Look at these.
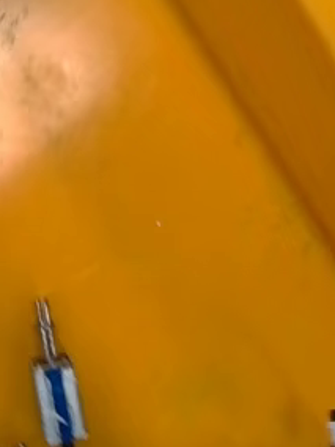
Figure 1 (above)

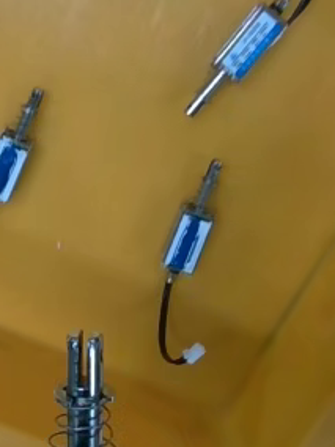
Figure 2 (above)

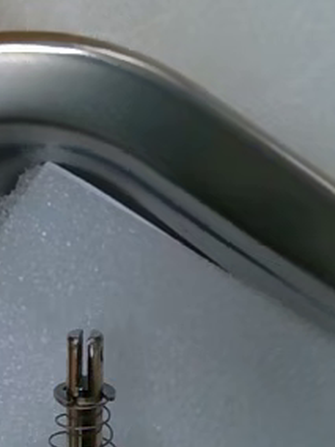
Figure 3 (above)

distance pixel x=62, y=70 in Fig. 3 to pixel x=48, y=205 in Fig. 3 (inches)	1.4
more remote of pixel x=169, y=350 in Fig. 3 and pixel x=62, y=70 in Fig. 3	pixel x=169, y=350 in Fig. 3
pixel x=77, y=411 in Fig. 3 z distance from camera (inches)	3.8
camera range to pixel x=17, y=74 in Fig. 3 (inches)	3.0
